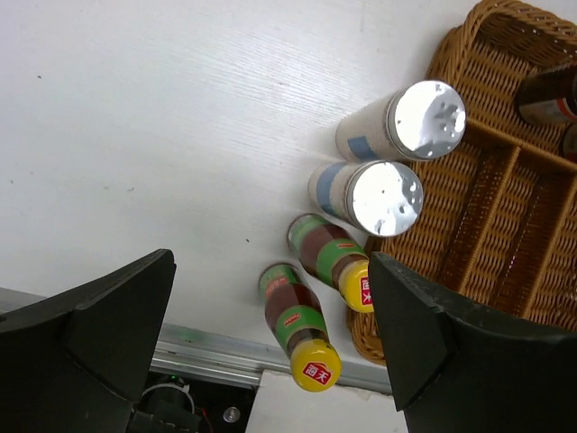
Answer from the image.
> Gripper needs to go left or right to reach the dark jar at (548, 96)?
Right
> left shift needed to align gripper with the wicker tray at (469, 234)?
No
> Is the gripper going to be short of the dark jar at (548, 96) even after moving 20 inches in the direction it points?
No
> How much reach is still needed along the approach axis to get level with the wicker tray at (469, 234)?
Around 15.9 centimeters
